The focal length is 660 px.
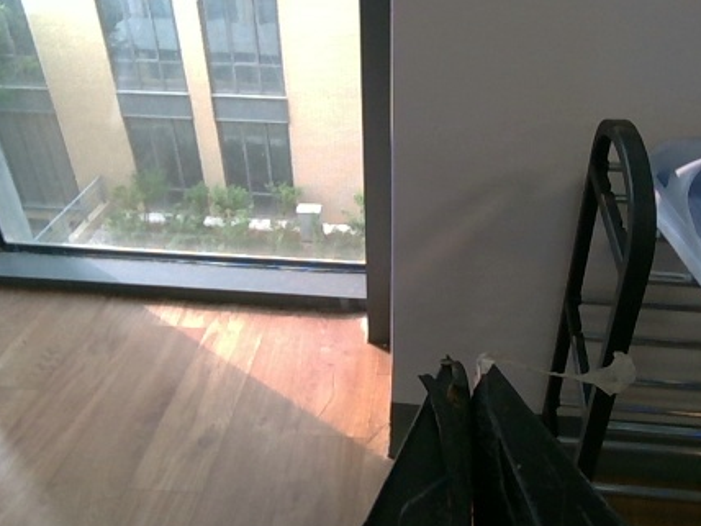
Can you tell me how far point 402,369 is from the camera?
2.714 feet

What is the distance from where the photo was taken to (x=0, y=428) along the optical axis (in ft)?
3.367

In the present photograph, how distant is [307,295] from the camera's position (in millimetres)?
1212

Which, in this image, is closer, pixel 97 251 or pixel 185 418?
pixel 185 418

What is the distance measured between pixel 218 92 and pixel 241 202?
8.34 inches

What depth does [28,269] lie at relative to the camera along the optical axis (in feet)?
4.257

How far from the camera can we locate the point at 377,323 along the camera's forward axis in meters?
1.104

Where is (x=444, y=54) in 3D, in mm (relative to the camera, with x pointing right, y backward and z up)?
(83, -567, 184)

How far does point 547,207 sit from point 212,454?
608 mm

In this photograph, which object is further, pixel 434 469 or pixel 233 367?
pixel 233 367

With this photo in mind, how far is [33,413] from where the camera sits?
1.046 m

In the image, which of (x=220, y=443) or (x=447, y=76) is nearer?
(x=447, y=76)

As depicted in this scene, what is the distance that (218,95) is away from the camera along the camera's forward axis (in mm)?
1074

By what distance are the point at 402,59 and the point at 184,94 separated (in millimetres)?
605

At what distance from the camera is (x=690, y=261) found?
16.73 inches

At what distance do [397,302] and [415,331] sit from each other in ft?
0.170

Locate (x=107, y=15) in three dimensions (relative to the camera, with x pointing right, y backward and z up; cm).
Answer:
(-37.3, -102.3, 38.1)
